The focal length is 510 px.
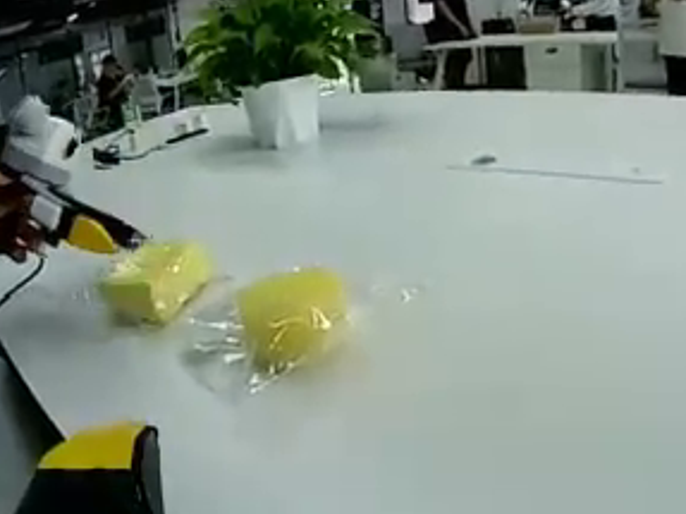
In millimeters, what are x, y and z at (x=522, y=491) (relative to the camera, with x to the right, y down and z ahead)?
(78, 113, 208)

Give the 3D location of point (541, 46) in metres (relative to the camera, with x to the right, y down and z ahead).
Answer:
(1.272, -1.399, 2.932)

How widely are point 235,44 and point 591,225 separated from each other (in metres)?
0.715

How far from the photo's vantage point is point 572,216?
46.9 centimetres

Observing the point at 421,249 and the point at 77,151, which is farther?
the point at 77,151

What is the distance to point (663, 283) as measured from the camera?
328mm

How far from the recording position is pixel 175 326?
16.40 inches

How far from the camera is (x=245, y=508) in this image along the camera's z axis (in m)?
0.234

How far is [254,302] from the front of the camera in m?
0.353

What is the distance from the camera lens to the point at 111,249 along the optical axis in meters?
0.451

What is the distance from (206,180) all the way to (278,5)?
34.1cm

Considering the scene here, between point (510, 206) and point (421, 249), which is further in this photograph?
point (510, 206)

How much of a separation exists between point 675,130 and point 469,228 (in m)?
0.518

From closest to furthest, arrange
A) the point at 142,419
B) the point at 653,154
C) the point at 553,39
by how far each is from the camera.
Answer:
1. the point at 142,419
2. the point at 653,154
3. the point at 553,39

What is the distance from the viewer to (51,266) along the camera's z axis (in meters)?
0.611

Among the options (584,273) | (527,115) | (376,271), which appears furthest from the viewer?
(527,115)

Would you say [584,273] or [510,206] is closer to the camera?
[584,273]

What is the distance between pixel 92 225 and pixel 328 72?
23.70 inches

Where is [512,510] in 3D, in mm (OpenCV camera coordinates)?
(71, 118, 201)

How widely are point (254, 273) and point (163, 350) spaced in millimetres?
131

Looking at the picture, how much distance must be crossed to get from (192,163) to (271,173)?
28.6cm

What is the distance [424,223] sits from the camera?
523mm

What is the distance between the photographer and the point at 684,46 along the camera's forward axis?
199.4 centimetres
